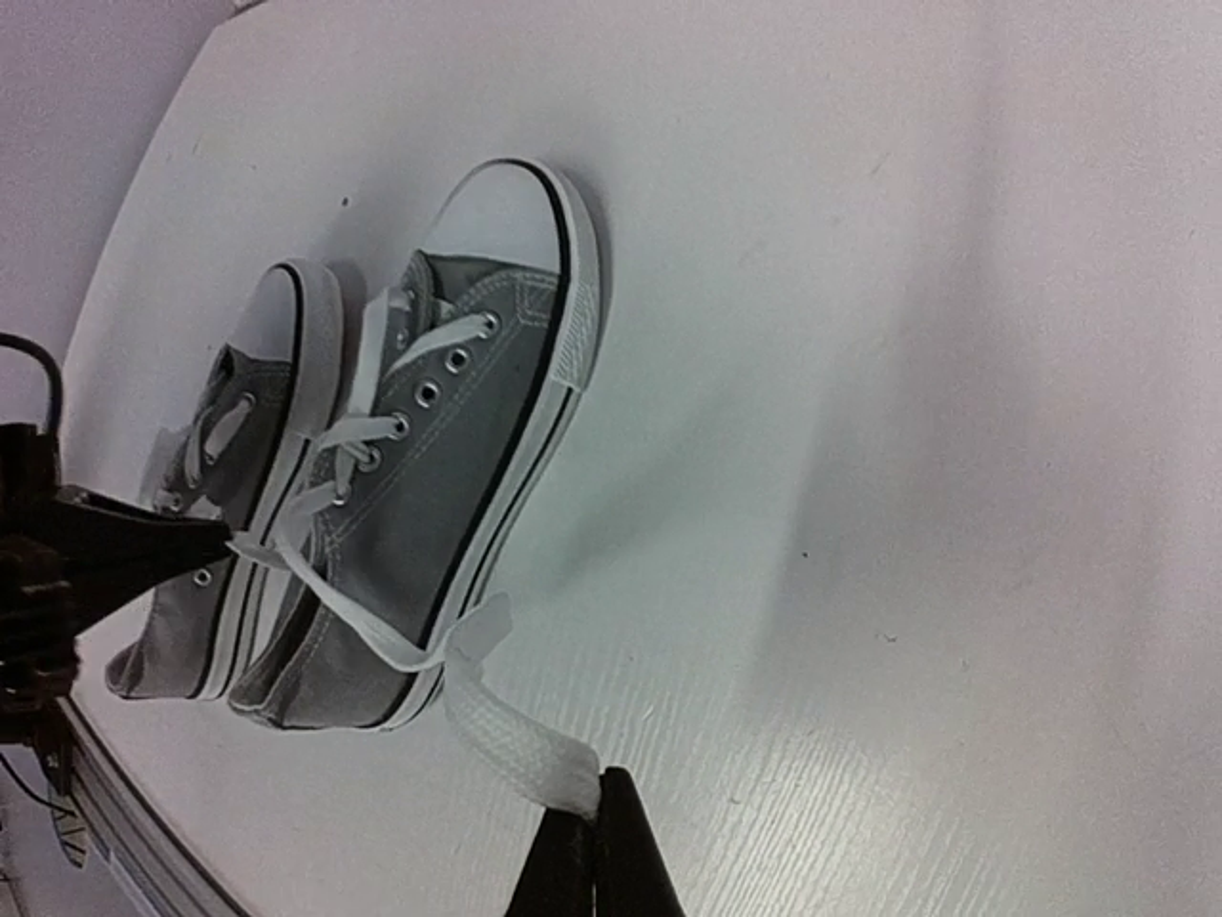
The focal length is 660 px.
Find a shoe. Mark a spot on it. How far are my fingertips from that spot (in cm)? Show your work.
Where the fingertips would meet: at (612, 789), depth ≈ 9.4 cm
Shoe: at (478, 348), depth ≈ 23.5 cm
Forward = object depth − fingertip depth = 23.5 − 9.4 = 14.1 cm
Right of the fingertips ≈ -4.6 cm
Down from the fingertips ≈ -9.2 cm
Distance = √(forward² + right² + down²) = √(14.1² + (-4.6)² + (-9.2)²) = 17.5 cm
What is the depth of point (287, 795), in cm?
29.4
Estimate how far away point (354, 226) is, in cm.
34.7
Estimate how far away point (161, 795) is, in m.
0.350
